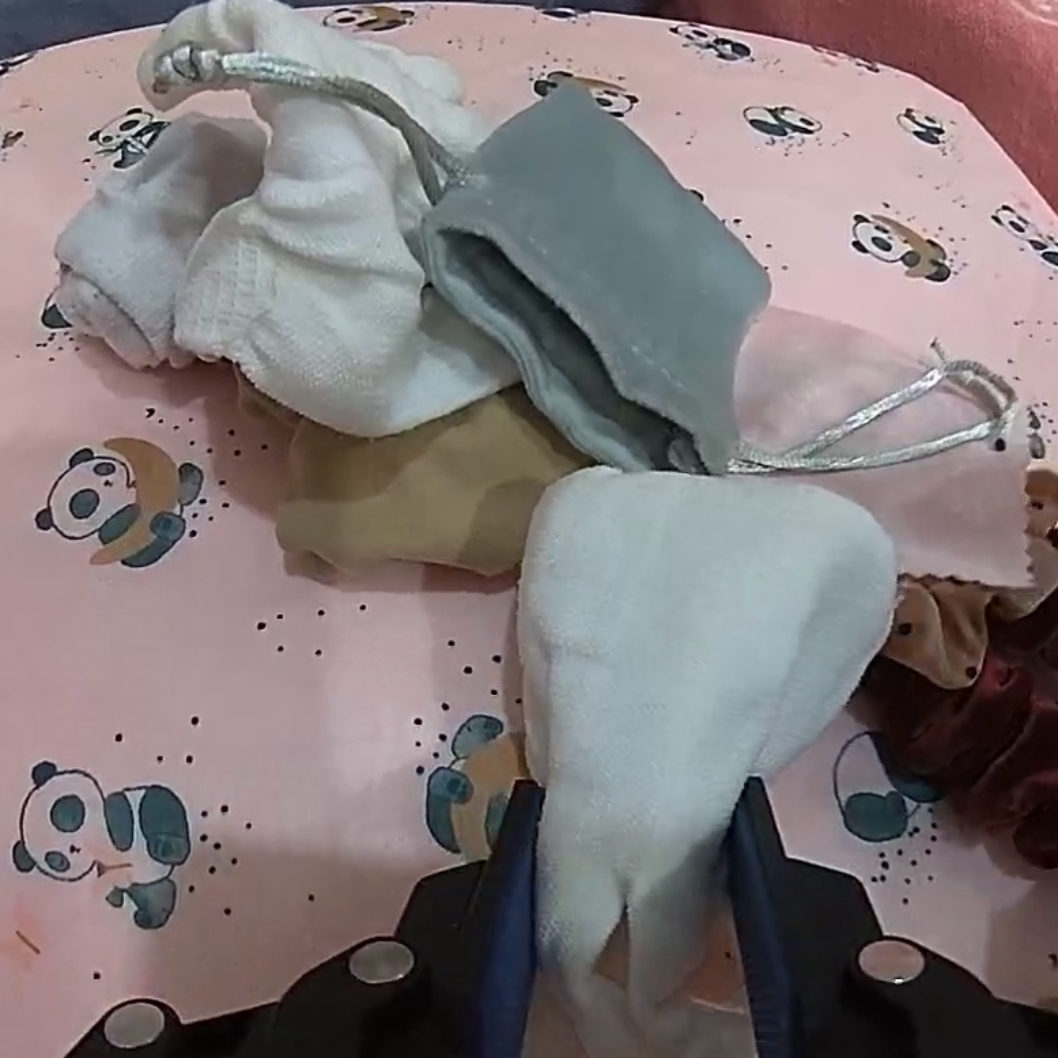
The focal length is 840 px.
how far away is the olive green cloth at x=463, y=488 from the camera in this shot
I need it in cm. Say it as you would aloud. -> Fourteen centimetres.
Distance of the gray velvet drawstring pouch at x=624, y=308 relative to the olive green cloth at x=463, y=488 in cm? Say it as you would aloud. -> Four centimetres.
